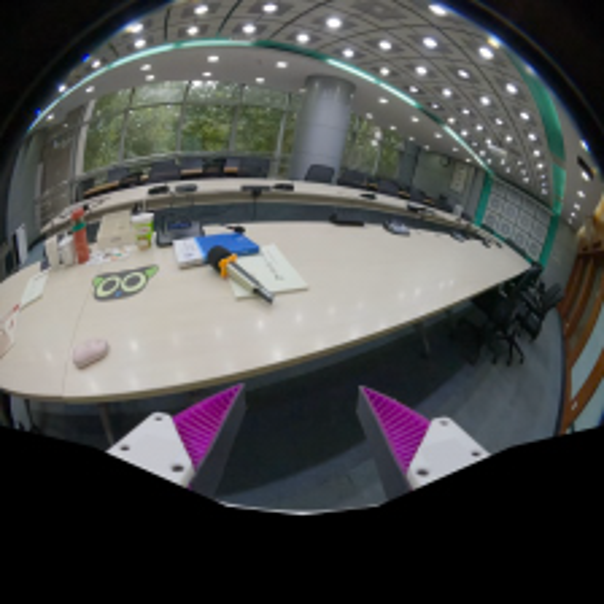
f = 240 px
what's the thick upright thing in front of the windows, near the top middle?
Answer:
a round grey pillar
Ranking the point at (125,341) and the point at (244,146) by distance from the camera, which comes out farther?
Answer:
the point at (244,146)
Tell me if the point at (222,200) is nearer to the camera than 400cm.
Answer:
yes
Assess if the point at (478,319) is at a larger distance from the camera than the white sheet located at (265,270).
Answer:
yes
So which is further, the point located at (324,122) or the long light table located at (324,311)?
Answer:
the point located at (324,122)
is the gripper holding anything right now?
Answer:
no, it's empty
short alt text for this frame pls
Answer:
Fisheye gripper view of a meeting room table
